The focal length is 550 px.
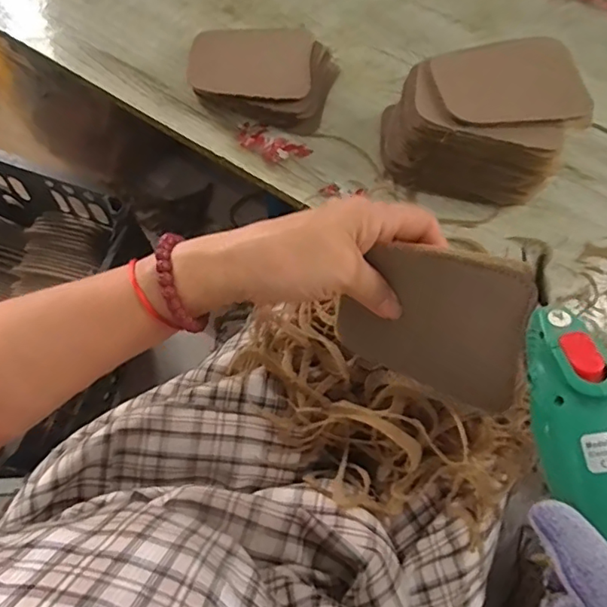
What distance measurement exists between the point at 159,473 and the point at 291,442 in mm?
108

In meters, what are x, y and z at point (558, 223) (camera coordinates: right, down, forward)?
(0.227, -0.072, 0.505)

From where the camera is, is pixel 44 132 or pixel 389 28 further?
pixel 44 132

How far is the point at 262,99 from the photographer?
0.505 m

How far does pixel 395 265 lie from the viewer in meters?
0.322

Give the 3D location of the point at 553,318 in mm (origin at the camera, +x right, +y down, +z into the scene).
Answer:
(116, 7, 264)

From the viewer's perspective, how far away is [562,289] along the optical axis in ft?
1.575

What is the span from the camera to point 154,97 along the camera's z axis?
54.0cm

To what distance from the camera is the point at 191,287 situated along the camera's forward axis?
0.297 meters

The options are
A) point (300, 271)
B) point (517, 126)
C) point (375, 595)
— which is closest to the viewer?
point (300, 271)

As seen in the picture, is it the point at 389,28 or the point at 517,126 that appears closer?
the point at 517,126

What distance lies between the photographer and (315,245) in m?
0.292

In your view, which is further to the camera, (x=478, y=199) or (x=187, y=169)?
(x=187, y=169)

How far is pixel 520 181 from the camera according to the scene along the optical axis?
0.481 m

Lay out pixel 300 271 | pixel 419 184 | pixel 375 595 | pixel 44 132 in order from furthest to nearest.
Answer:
pixel 44 132
pixel 419 184
pixel 375 595
pixel 300 271

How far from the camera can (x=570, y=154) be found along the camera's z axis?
530 millimetres

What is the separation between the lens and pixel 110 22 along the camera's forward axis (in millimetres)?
570

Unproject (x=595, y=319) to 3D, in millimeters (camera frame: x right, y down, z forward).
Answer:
(243, 13, 474)

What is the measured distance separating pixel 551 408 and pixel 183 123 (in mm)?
424

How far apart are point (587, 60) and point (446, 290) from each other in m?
0.408

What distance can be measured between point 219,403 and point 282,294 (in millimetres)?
182

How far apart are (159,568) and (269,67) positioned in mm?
437

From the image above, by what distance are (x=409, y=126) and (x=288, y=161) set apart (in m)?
0.120
